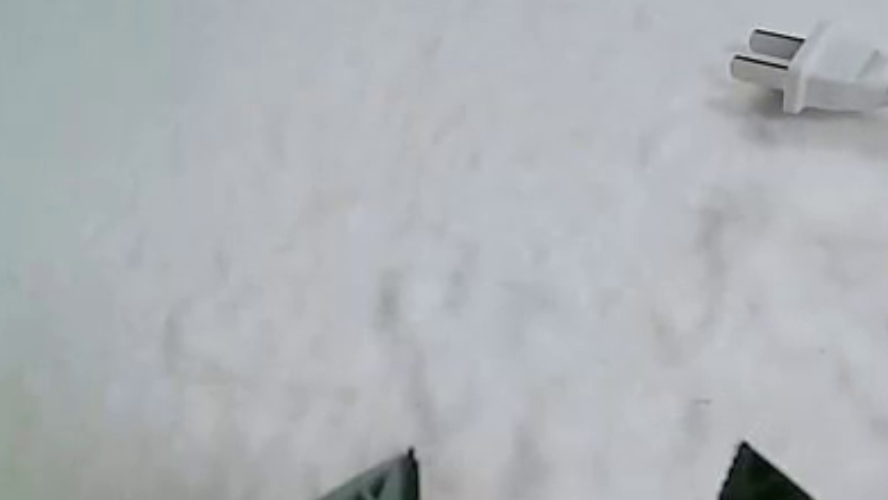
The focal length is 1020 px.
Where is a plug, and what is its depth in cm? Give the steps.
Location: (834, 71)
Opposite edges: (847, 111), (848, 36)
Span in pixels = sqrt((848 - 847)^2 + (111 - 36)^2) = 75 px
Physical span: about 1.7 cm
Distance from the camera = focal length * physical span / span in pixels = 1020 * 1.7 / 75 = 23.1 cm
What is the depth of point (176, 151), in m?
0.269
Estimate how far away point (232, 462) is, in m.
0.221
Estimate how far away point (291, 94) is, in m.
0.274
